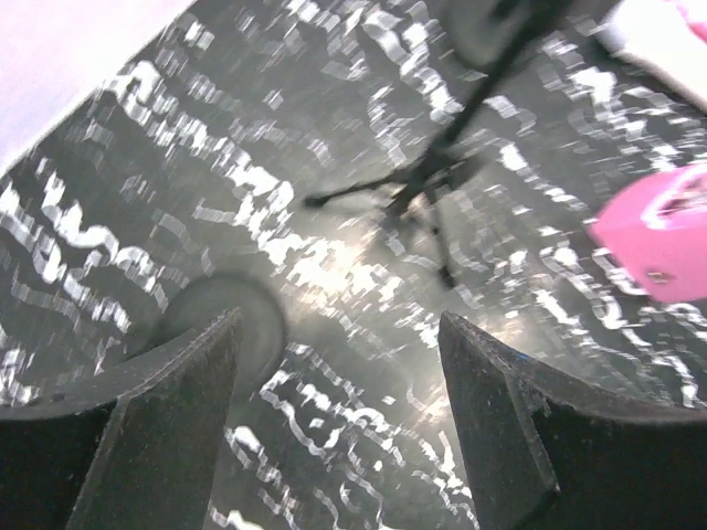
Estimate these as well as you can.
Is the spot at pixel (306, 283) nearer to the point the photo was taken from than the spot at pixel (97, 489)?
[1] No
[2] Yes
[1] No

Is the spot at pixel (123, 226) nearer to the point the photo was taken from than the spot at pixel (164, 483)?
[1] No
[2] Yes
[1] No

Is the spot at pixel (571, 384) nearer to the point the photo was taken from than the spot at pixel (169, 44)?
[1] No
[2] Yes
[2] Yes

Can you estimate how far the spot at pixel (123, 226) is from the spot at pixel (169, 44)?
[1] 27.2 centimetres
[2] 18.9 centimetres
[2] 18.9 centimetres

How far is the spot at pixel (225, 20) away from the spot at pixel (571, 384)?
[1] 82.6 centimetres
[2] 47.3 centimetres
[2] 47.3 centimetres

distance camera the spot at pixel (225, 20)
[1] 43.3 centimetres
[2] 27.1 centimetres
[1] 43.3 centimetres

